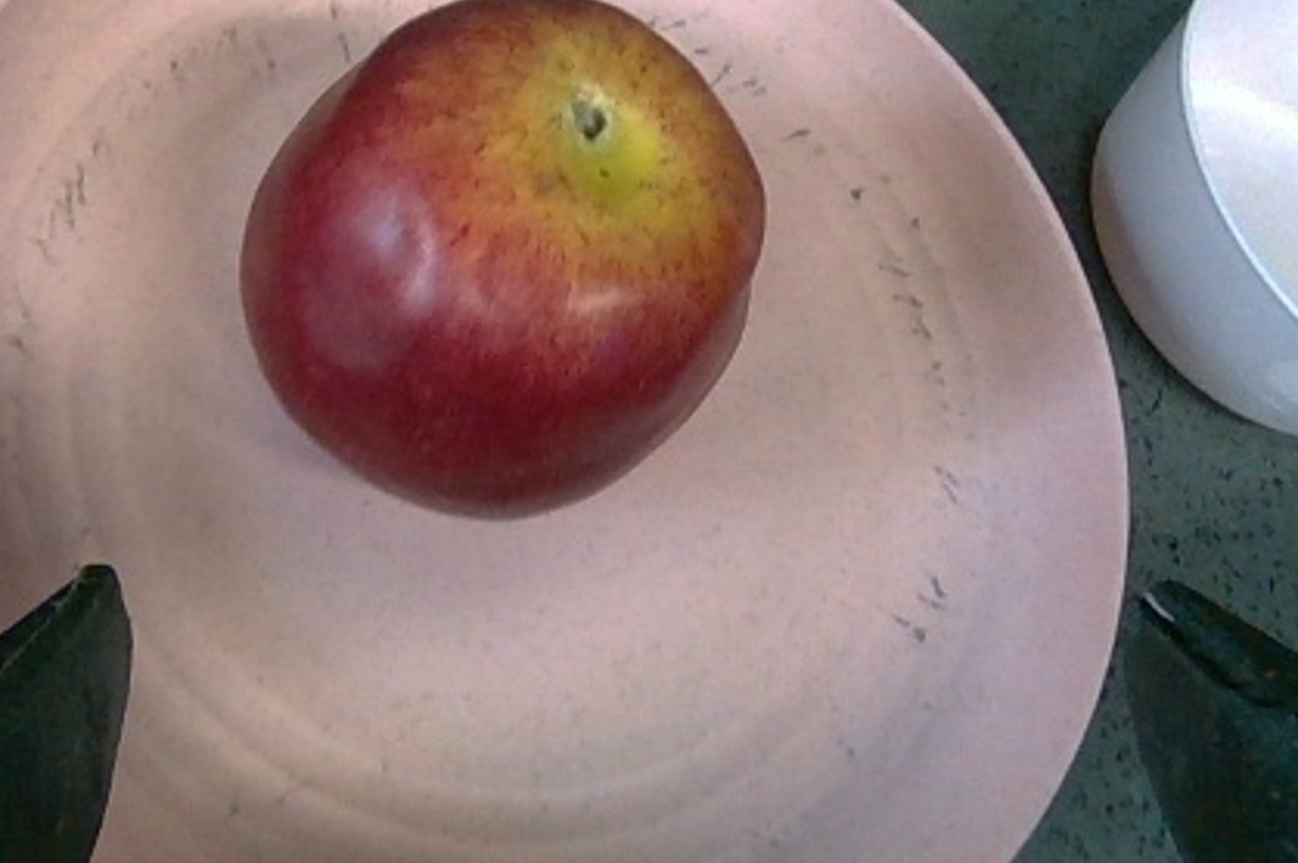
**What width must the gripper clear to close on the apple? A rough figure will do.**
8 centimetres.

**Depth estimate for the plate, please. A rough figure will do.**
20 centimetres.

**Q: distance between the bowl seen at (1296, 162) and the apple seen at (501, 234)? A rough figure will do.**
25 centimetres.

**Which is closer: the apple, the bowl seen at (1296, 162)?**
The apple.

